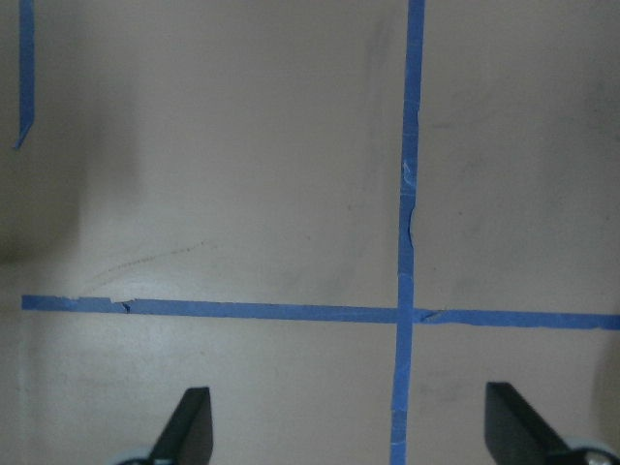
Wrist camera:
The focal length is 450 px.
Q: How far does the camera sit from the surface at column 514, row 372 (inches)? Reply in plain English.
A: The camera sees the surface at column 514, row 372 at a depth of 11.3 in.
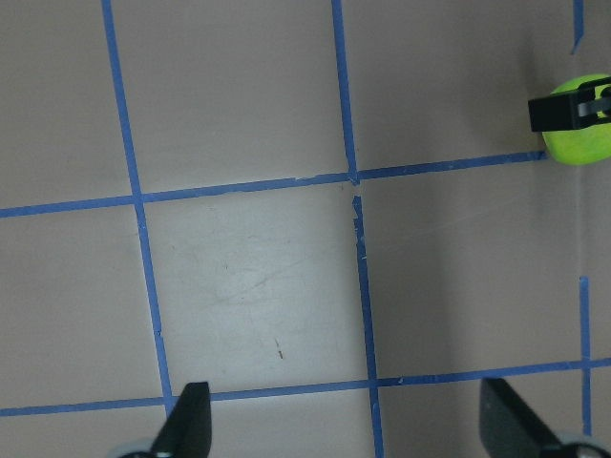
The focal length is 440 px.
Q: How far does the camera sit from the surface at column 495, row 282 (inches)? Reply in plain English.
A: The camera sees the surface at column 495, row 282 at a depth of 19.2 in.
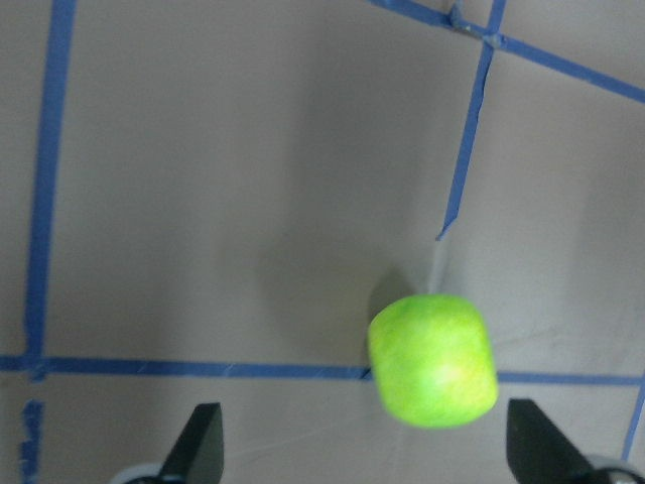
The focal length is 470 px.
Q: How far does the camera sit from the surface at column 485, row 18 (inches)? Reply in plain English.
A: The camera sees the surface at column 485, row 18 at a depth of 12.1 in.
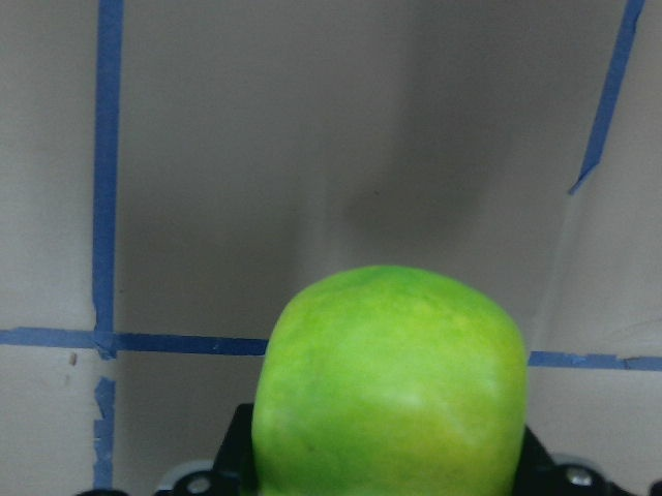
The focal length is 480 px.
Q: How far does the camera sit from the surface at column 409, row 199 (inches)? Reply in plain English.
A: The camera sees the surface at column 409, row 199 at a depth of 9.8 in.
